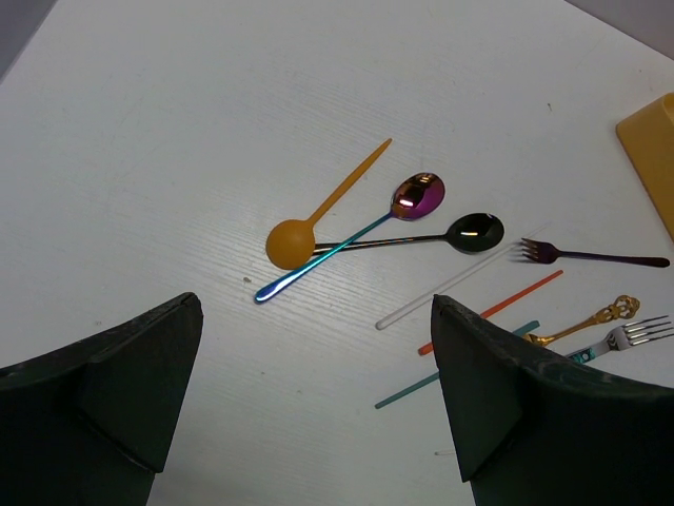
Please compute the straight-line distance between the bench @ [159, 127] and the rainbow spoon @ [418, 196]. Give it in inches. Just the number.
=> 9.6
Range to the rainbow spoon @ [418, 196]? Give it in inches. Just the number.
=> 15.3
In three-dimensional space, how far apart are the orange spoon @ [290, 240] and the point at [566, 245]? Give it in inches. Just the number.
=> 12.0
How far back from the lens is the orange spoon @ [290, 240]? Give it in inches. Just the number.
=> 14.2
